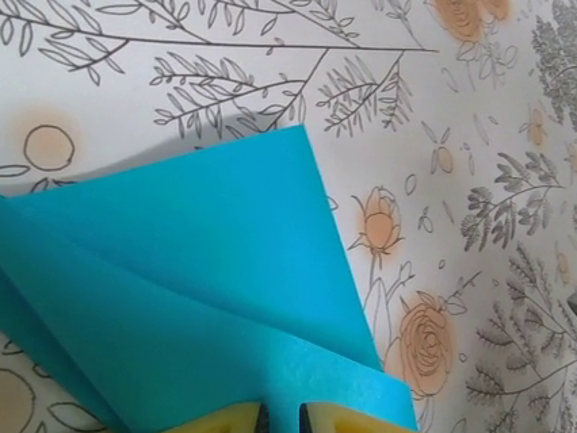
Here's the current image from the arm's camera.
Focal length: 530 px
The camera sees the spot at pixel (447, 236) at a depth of 0.173 m.
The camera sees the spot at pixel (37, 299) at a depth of 0.078 m.
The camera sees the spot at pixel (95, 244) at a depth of 0.088 m.
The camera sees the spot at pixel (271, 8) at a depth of 0.134 m.
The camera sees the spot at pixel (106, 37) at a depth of 0.100 m.
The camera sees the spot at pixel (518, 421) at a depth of 0.183 m.
